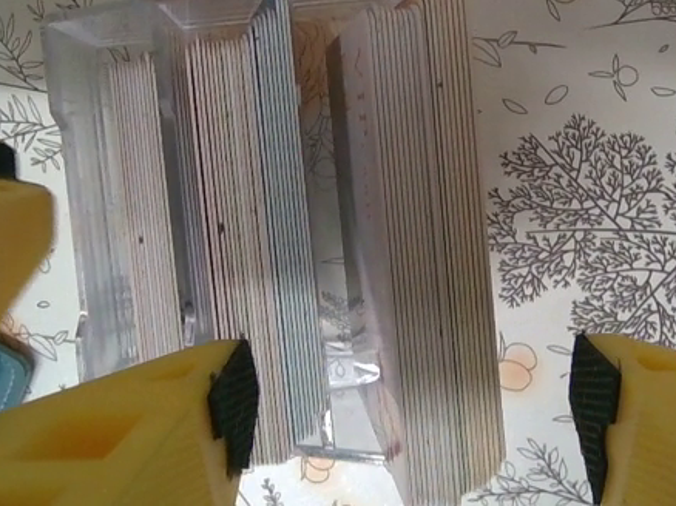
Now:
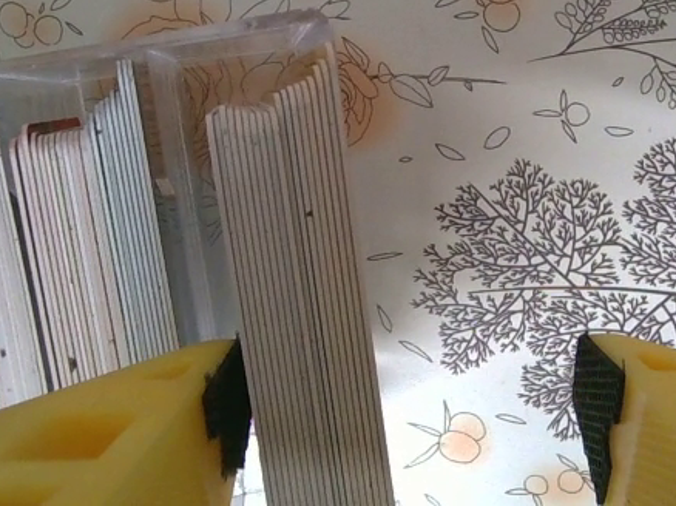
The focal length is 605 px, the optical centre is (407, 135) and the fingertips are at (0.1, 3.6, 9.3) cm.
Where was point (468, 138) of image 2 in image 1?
[531, 94]
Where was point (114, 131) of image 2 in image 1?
[269, 39]
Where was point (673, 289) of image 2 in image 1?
out of view
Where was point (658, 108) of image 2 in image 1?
out of view
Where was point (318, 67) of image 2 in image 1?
out of view
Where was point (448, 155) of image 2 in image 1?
[513, 108]
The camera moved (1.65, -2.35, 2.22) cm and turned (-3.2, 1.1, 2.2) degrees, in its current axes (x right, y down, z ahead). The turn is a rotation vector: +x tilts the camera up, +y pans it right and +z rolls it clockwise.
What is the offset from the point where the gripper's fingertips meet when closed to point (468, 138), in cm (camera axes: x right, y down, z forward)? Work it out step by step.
Match in image 1: (531, 94)
Lens distortion: small
Corrected for the turn = (531, 94) rotated by (3.2, -1.1, -2.2) degrees = (517, 56)
Disparity in y = 56 - 138 = -82 px
Pixels from centre = 56 - 135 = -79 px
Depth = (focal length × move down - pixels from centre × move ahead) / disparity = (605 × (-2.35) - (-79) × 2.22) / (-82) = (-1421.75 - (-175.38)) / (-82) = -1246.37 / (-82) = 15.2 cm
Right of the camera = (x - centre x) × depth / focal length = (468 - 407) × 15.2 / 605 = 1.5 cm
Down from the camera = (y - centre y) × depth / focal length = (138 - 135) × 15.2 / 605 = 0.1 cm
Offset = (right, down, depth) - fingertips = (1.5, 0.1, 15.2) - (0.1, 3.6, 9.3) = (1.4, -3.5, 5.9) cm
Would the fingertips close on that exact spot? no
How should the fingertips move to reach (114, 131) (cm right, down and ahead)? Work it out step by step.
Match in image 1: (269, 39)
Lens distortion: small
Corrected for the turn = (269, 39) rotated by (3.2, -1.1, -2.2) degrees = (251, 9)
Disparity in x = 251 - 114 = 137 px
Pixels from centre = 251 - 407 = -156 px
Depth = (focal length × move right - pixels from centre × move ahead) / disparity = (605 × 1.65 - (-156) × 2.22) / 137 = (998.25 - (-346.32)) / 137 = 1344.57 / 137 = 9.8 cm
Right of the camera = (x - centre x) × depth / focal length = (114 - 407) × 9.8 / 605 = -4.7 cm
Down from the camera = (y - centre y) × depth / focal length = (131 - 135) × 9.8 / 605 = -0.1 cm
Offset = (right, down, depth) - fingertips = (-4.7, -0.1, 9.8) - (0.1, 3.6, 9.3) = (-4.8, -3.7, 0.5) cm
Would the fingertips close on that exact spot? no
